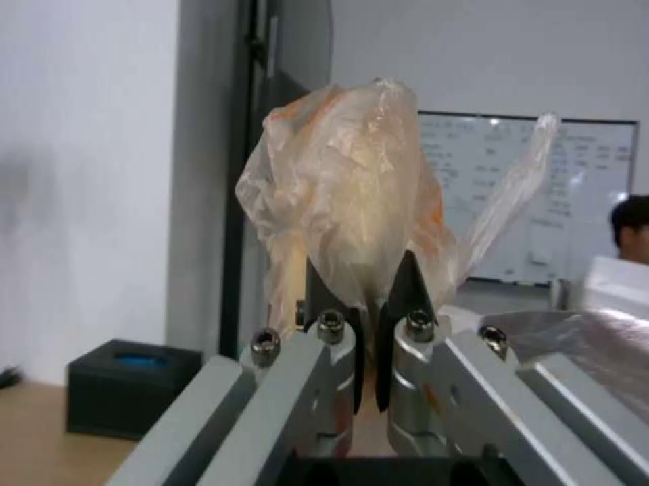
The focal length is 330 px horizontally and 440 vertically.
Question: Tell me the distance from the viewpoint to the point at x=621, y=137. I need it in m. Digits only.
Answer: 2.5

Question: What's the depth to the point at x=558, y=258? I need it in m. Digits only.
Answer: 2.6

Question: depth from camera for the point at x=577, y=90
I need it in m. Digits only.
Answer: 2.6

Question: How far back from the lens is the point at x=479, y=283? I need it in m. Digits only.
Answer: 2.8

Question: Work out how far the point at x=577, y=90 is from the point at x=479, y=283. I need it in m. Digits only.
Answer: 1.4

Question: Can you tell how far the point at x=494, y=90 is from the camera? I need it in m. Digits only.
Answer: 2.7

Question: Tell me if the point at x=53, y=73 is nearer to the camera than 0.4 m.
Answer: no

